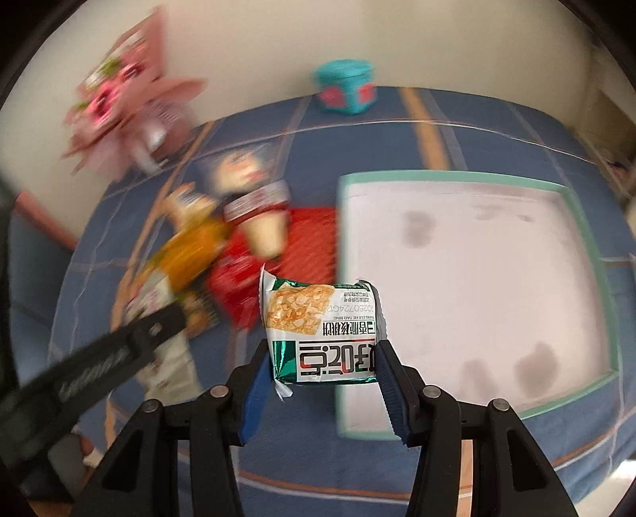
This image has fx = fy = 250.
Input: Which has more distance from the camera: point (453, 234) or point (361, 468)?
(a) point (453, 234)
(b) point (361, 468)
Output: a
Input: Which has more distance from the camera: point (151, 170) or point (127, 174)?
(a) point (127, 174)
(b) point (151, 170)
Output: a
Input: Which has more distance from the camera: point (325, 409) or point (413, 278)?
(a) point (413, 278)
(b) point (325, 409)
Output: a
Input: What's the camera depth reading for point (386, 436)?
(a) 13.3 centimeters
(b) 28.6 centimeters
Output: a
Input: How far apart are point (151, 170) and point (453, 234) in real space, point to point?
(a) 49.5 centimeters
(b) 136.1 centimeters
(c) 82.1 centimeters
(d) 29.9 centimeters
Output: a
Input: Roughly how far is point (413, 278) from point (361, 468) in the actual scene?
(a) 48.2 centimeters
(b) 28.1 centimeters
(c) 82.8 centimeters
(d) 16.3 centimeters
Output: d
